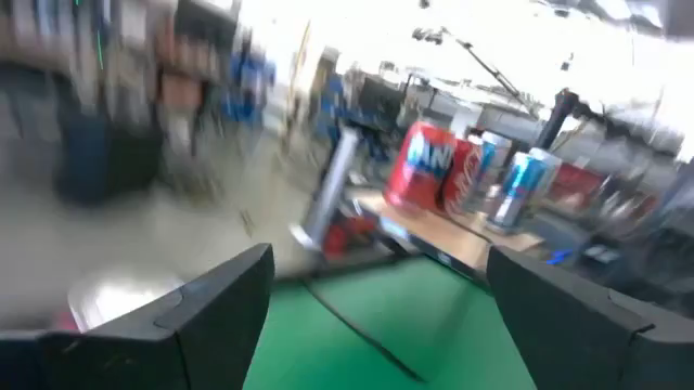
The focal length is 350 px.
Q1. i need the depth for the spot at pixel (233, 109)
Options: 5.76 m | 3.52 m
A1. 3.52 m

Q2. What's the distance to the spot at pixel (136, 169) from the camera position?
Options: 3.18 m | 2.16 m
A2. 2.16 m

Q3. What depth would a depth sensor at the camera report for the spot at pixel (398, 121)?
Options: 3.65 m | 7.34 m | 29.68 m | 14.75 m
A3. 3.65 m

